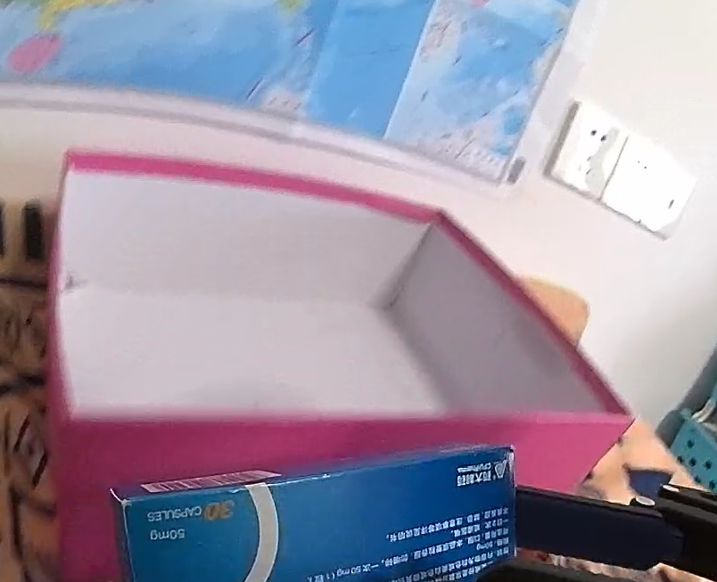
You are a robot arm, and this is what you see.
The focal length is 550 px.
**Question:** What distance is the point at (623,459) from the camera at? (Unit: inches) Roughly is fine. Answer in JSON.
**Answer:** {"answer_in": 18}

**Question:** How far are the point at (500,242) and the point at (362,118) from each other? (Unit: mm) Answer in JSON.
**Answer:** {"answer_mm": 200}

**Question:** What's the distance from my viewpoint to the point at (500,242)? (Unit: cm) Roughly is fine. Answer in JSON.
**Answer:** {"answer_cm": 55}

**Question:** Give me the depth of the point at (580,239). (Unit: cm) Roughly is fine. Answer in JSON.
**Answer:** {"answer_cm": 59}

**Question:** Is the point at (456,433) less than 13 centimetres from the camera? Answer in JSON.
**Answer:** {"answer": false}

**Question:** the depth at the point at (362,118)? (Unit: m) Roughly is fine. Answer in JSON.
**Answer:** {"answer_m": 0.43}

